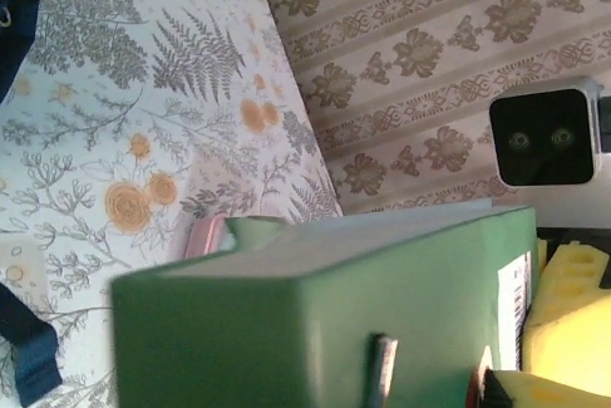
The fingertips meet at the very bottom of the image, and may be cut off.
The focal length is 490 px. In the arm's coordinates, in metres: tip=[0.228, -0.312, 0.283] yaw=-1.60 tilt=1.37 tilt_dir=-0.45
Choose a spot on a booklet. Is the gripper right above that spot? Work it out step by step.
Booklet: pixel (287, 377)
Spot straight below the gripper: (388, 393)
Offset right in the picture: about -0.048 m
Offset up in the picture: about -0.013 m, after correcting for the viewing angle (in raw pixels, the point is above the landing spot)
Picture right, in the arm's axes = (cos(yaw), sin(yaw)) = (cos(-1.60), sin(-1.60)) = (-0.029, -1.000)
Picture up, in the arm's axes = (-sin(yaw), cos(yaw)) = (1.000, -0.029)
Move = offset right * picture right + offset up * picture up = -0.048 * (-0.029, -1.000) + (-0.013) * (1.000, -0.029) = (-0.012, 0.048) m
Goal = tip + move = (0.228, -0.312) + (-0.012, 0.048) = (0.216, -0.264) m
Distance to move = sqrt((-0.012)^2 + 0.048^2) = 0.049 m
Lined up (within 0.02 m)? 0.049 >= 0.02, so no
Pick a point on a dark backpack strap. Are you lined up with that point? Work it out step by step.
Dark backpack strap: pixel (24, 364)
Spot straight below the gripper: (388, 393)
Offset right in the picture: about 0.059 m, after correcting for the viewing angle (in raw pixels, the point is left of the landing spot)
Offset up in the picture: about 0.069 m
Picture right, in the arm's axes = (cos(yaw), sin(yaw)) = (cos(-1.60), sin(-1.60)) = (-0.029, -1.000)
Picture up, in the arm's axes = (-sin(yaw), cos(yaw)) = (1.000, -0.029)
Move = offset right * picture right + offset up * picture up = 0.059 * (-0.029, -1.000) + 0.069 * (1.000, -0.029) = (0.067, -0.061) m
Goal = tip + move = (0.228, -0.312) + (0.067, -0.061) = (0.295, -0.373) m
Distance to move = sqrt(0.067^2 + (-0.061)^2) = 0.091 m
Lined up (within 0.02 m)? 0.091 >= 0.02, so no
